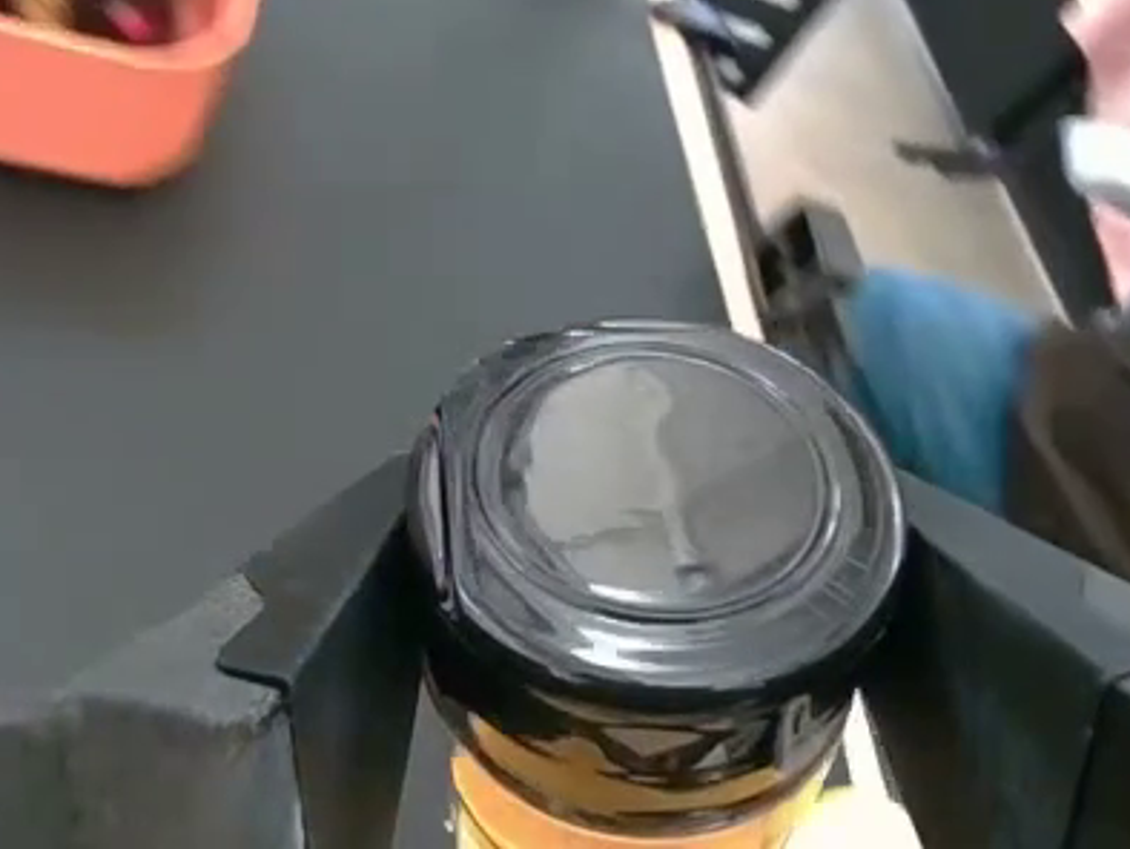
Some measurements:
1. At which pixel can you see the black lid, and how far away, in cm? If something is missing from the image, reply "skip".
(655, 491), 8.4 cm
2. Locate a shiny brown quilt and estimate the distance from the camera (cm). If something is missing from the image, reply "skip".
skip
